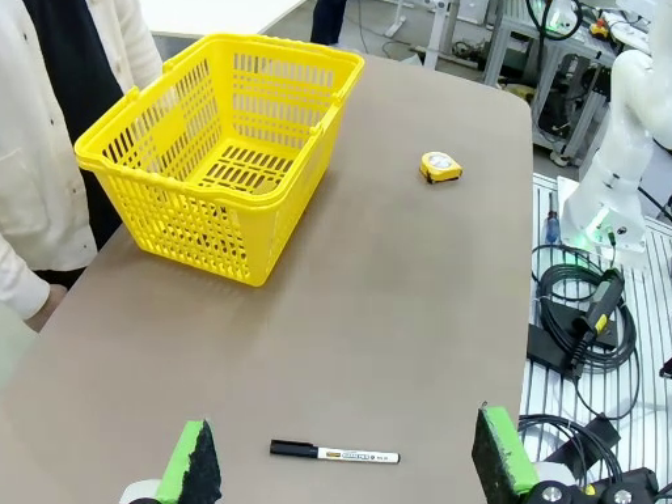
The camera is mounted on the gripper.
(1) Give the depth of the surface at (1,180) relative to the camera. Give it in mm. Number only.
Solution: 523
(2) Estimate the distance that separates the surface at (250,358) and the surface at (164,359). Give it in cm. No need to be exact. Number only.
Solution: 10
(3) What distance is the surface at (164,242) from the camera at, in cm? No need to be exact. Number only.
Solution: 58
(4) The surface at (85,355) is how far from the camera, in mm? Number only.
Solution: 511
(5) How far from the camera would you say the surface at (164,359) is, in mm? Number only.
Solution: 522
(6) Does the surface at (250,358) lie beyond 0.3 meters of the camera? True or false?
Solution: true
